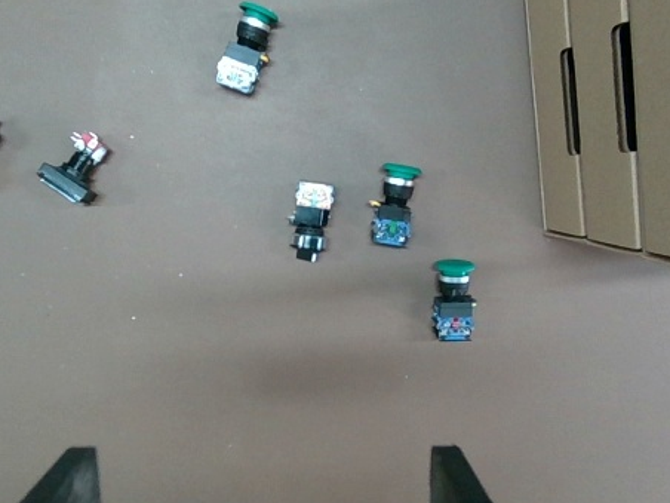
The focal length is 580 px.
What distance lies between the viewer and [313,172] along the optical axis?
0.571 m

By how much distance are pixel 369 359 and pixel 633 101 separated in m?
0.335

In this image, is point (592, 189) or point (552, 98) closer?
point (592, 189)

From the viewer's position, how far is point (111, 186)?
1.840 ft

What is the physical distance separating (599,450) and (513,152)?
33.2 cm

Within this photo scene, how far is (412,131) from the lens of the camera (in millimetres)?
571

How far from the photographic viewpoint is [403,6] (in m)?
0.554

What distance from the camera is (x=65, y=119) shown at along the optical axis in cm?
55.0

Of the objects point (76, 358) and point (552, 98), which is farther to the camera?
point (76, 358)

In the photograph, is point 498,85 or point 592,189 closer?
point 592,189

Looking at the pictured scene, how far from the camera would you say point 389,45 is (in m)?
0.558

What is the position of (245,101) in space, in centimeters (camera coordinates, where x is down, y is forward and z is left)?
(-14.6, 55.8, 8.8)

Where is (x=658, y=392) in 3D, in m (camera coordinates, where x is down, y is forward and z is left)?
(0.149, 0.621, -0.341)

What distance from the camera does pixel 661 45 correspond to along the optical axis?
0.375 meters

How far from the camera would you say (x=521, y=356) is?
60.8cm

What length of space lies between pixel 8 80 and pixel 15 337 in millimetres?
260

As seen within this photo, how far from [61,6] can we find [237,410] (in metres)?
0.439

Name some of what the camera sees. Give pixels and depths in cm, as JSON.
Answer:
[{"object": "cardboard boxes", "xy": [652, 77], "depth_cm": 38.7}, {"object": "green-capped buttons", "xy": [393, 205], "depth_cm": 56.6}]
